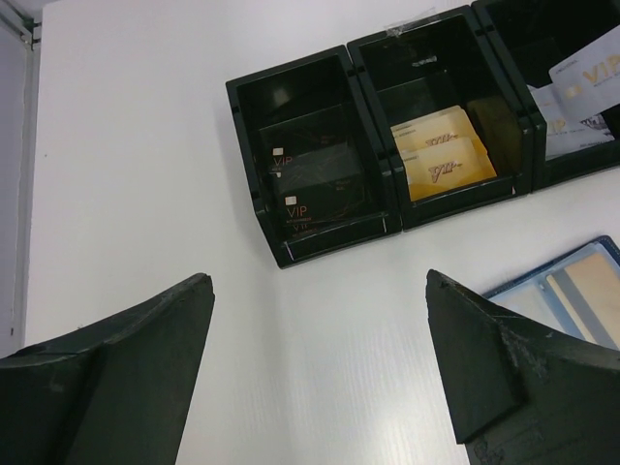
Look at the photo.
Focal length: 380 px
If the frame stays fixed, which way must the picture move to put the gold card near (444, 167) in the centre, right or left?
left
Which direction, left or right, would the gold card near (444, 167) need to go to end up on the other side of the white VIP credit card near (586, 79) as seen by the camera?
right
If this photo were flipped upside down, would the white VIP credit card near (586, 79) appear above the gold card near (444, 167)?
no
